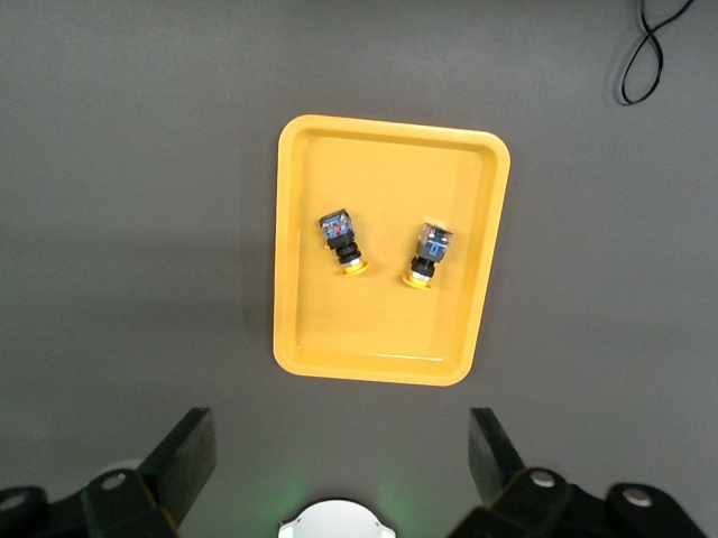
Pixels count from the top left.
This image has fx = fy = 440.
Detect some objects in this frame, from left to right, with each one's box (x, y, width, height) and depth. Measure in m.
- yellow tray: [274, 115, 235, 271], 0.529 m
- black cable: [620, 0, 74, 105], 0.471 m

